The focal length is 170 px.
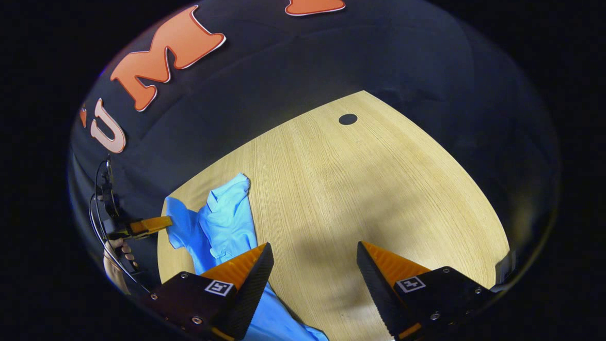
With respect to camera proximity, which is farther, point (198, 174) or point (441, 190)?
point (198, 174)

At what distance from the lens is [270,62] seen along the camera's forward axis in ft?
1.11

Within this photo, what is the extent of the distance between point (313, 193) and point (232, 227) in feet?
0.73

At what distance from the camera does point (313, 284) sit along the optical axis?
216 mm

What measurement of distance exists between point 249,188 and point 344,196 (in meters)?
0.26

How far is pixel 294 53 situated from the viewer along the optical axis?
0.33m

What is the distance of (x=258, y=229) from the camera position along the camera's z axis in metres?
0.34

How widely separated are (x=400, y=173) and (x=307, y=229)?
0.22 metres

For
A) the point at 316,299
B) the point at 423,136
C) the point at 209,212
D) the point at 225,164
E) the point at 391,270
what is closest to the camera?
the point at 391,270

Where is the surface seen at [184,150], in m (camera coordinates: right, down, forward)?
(-0.442, -0.088, 0.496)

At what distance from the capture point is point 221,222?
15.16 inches

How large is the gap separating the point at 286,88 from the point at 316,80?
0.09 metres

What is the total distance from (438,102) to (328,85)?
15.00 inches

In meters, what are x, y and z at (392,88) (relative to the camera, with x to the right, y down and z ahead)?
(0.304, -0.329, 0.443)

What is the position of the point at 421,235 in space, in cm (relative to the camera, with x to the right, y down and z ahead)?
(19.0, 11.7, 19.5)

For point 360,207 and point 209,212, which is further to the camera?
point 209,212

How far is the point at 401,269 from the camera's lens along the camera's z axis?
0.08m

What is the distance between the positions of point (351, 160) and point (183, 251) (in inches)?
24.14

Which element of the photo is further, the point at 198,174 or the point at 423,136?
the point at 198,174

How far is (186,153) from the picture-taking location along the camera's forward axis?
20.03 inches

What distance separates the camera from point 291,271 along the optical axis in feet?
0.81

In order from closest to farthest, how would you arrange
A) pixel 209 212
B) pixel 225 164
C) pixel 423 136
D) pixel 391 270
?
pixel 391 270
pixel 423 136
pixel 209 212
pixel 225 164

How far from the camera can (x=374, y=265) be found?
0.301 ft
